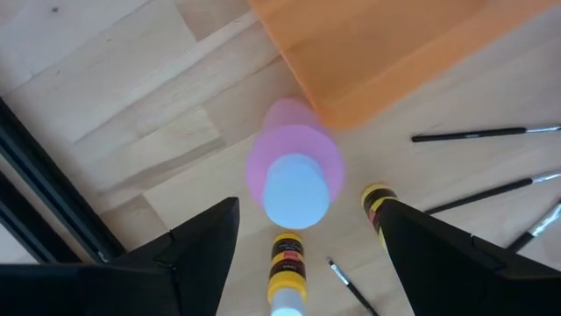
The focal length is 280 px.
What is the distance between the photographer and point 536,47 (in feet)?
0.802

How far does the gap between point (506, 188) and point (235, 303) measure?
32.0 cm

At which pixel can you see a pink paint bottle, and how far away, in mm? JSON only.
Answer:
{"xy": [293, 167], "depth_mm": 112}

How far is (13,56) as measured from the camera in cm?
25.2

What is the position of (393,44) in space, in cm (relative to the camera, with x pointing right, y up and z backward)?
(9.6, 10.1, -24.5)

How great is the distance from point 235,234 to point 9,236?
0.355m

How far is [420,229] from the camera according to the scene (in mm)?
80

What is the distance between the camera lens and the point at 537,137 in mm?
269

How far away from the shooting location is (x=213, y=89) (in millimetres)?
260

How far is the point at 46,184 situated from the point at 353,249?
318 millimetres

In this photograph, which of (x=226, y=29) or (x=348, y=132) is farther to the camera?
(x=348, y=132)

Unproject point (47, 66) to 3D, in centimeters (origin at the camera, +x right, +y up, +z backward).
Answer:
(-21.3, 8.6, -25.4)

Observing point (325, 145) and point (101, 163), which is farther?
point (101, 163)

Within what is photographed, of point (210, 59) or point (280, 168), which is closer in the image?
point (280, 168)

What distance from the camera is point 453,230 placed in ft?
0.256

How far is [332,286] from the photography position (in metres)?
0.327

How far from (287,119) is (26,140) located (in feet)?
0.895

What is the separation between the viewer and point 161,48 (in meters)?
0.249
